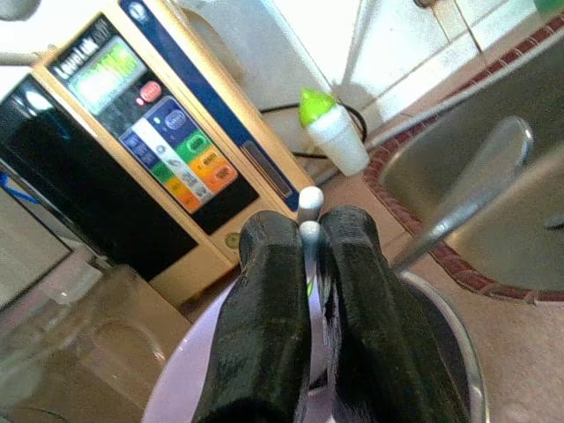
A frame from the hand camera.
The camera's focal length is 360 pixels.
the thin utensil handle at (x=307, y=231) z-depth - 0.102 meters
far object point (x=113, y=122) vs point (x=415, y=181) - point (x=415, y=181)
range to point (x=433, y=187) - 0.435 meters
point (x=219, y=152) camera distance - 0.354 meters
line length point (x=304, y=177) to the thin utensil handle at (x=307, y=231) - 0.289 meters
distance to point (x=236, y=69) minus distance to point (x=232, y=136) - 0.136 meters
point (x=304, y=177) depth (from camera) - 0.388 meters
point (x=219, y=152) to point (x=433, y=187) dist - 0.262 meters
